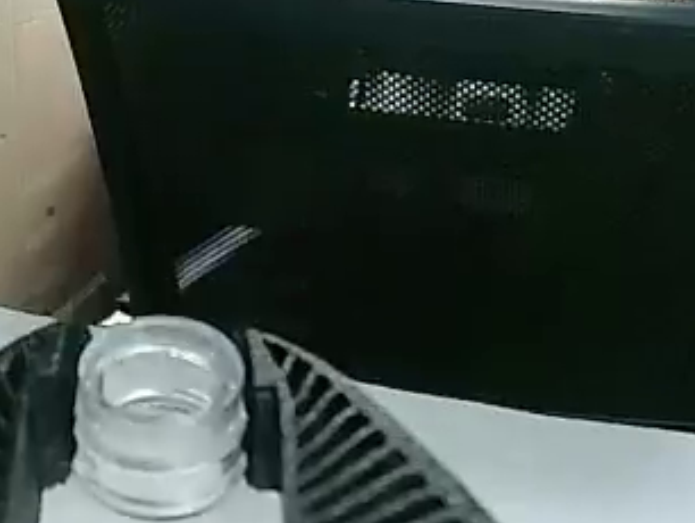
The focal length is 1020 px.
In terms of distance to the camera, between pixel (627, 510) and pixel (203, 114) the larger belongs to pixel (203, 114).
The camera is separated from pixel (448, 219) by 0.515 m.
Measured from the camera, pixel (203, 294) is 0.616 m away.
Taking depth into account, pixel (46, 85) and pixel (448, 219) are 0.679 m apart.
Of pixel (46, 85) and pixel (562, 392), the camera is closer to pixel (562, 392).
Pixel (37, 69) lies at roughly 1.043 m from the camera.
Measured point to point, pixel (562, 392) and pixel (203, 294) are 0.211 m apart.
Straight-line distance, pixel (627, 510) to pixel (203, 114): 0.270 m.
